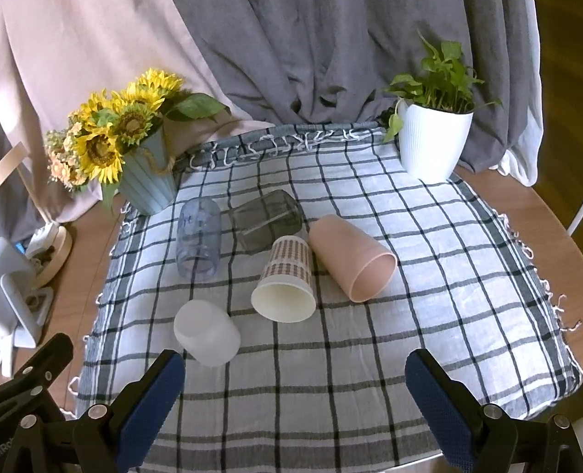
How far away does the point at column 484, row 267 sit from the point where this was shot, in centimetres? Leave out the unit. 34.1
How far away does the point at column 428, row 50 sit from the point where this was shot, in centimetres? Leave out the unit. 36.6
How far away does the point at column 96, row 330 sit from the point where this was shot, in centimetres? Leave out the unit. 35.3
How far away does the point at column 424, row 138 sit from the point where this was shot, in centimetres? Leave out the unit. 42.5
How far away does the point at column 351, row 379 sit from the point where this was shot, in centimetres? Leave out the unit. 27.1
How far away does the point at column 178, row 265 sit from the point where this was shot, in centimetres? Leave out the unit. 37.2
